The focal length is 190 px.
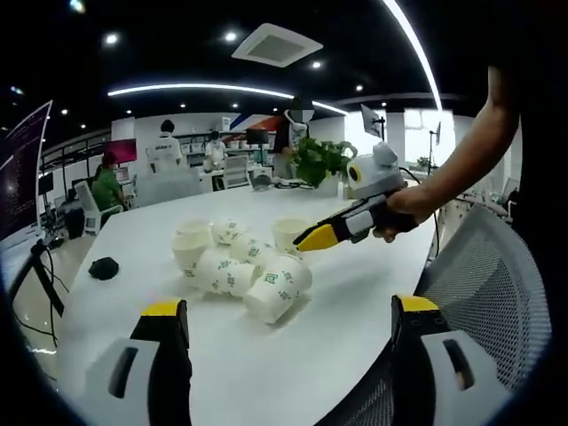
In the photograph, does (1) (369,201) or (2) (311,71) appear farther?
(2) (311,71)

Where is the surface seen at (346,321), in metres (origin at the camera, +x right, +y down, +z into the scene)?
(0.080, 0.151, 0.217)

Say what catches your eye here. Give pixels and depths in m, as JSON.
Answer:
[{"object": "white table", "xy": [355, 302], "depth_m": 0.252}, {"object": "potted plant", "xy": [319, 160], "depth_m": 0.820}]

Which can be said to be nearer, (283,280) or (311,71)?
(283,280)

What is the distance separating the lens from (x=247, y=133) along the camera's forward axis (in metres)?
3.872

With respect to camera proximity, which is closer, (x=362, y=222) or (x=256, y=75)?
(x=362, y=222)

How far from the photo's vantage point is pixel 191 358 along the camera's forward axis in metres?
0.151

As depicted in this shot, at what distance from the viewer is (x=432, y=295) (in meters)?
0.240

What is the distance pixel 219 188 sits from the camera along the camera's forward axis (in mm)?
3063

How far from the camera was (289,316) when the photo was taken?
236 millimetres

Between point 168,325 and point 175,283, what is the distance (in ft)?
0.942

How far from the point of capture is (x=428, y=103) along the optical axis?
362.3cm

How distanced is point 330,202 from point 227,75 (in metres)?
3.893

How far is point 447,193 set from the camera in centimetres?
22.1

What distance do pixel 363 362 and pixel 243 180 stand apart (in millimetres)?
3223

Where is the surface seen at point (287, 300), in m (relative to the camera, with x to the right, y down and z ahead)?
(-0.002, 0.112, 0.219)

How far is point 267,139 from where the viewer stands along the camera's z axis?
4200 mm
